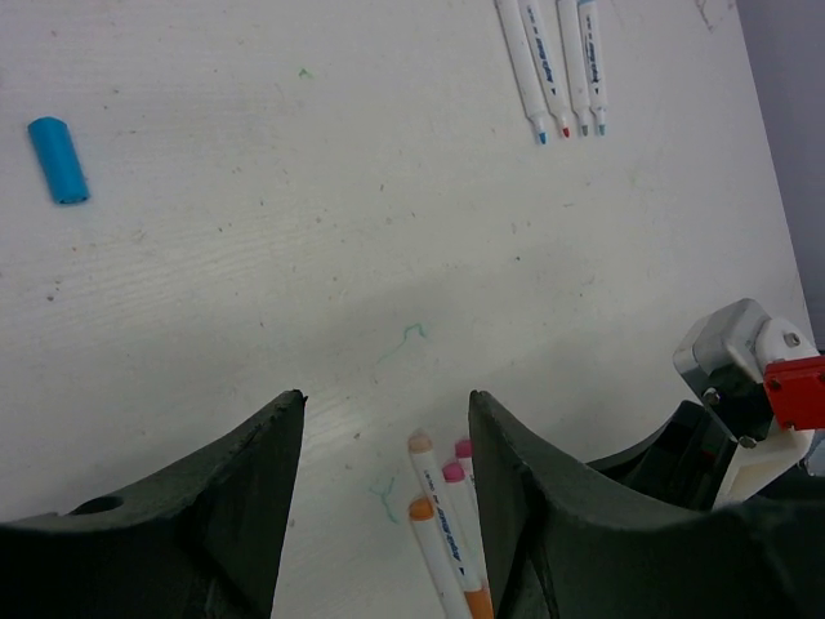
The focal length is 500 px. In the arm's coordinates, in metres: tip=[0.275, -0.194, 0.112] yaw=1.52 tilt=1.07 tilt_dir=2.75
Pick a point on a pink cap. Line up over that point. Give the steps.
Pink cap: pixel (454, 473)
Where the gripper would land: (280, 389)
Error right in the picture ≈ 0.102 m
Error up in the picture ≈ -0.048 m
Picture right, in the arm's axes = (cos(yaw), sin(yaw)) = (cos(1.52), sin(1.52)) = (0.051, 0.999)
Picture up, in the arm's axes = (-sin(yaw), cos(yaw)) = (-0.999, 0.051)
Move = error right × picture right + error up × picture up = 0.102 × (0.051, 0.999) + (-0.048) × (-0.999, 0.051) = (0.053, 0.099) m
Goal = tip + move = (0.275, -0.194) + (0.053, 0.099) = (0.328, -0.095) m
Distance to move = √(0.053² + 0.099²) = 0.112 m
Lined up before the move (within 0.02 m)? 0.112 ≥ 0.02, so no
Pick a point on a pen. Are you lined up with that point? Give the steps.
Pen: pixel (560, 93)
Where the gripper would land: (280, 389)
Error right in the picture ≈ 0.193 m
Error up in the picture ≈ 0.210 m
Picture right, in the arm's axes = (cos(yaw), sin(yaw)) = (cos(1.52), sin(1.52)) = (0.051, 0.999)
Picture up, in the arm's axes = (-sin(yaw), cos(yaw)) = (-0.999, 0.051)
Move = error right × picture right + error up × picture up = 0.193 × (0.051, 0.999) + 0.210 × (-0.999, 0.051) = (-0.200, 0.204) m
Goal = tip + move = (0.275, -0.194) + (-0.200, 0.204) = (0.075, 0.010) m
Distance to move = √((-0.200)² + 0.204²) = 0.286 m
Lined up (within 0.02 m)? 0.286 ≥ 0.02, so no
